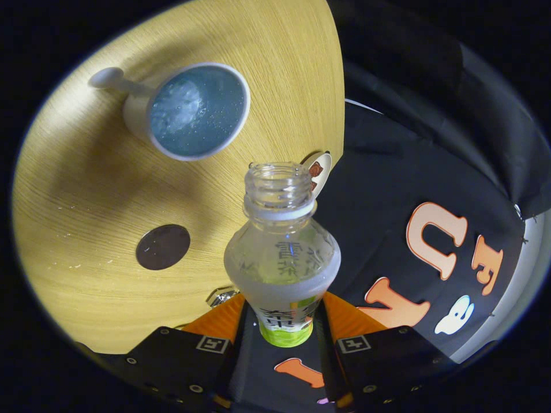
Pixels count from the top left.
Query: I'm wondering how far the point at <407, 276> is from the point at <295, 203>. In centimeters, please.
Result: Around 69.8 cm.
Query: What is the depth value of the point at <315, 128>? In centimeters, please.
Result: About 36.1 cm.
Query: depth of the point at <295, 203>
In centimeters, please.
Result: The camera is 7.2 cm from the point at <295, 203>.
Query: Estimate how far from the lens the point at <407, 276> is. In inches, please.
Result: Close to 20.2 in.
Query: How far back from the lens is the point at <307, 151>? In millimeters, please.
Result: Approximately 410 mm.
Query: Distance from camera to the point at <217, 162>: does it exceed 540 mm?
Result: Nope.
